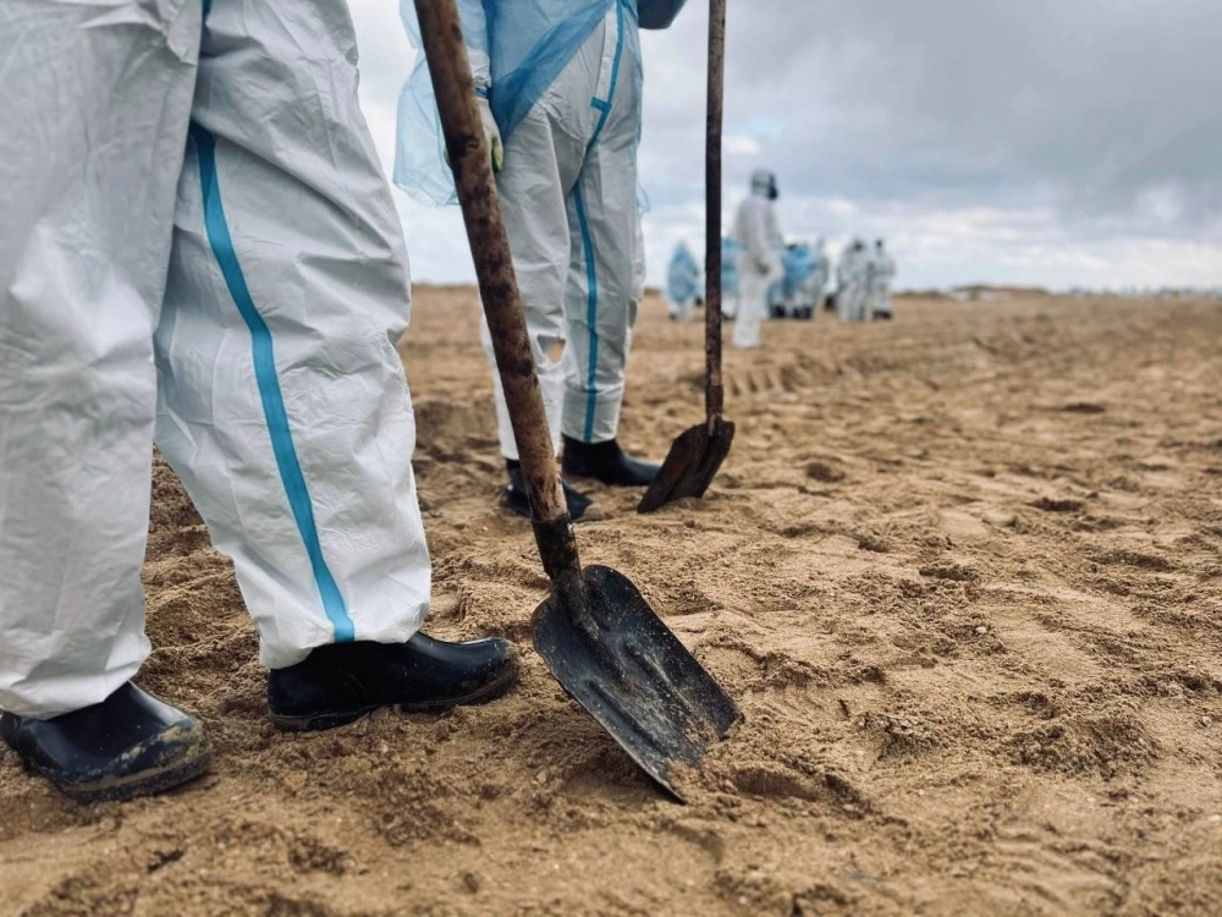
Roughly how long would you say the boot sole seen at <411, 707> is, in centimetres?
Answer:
Roughly 28 centimetres
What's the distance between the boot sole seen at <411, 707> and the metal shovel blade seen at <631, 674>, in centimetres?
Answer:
Roughly 26 centimetres
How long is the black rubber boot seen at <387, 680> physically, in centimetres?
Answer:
Roughly 29 centimetres
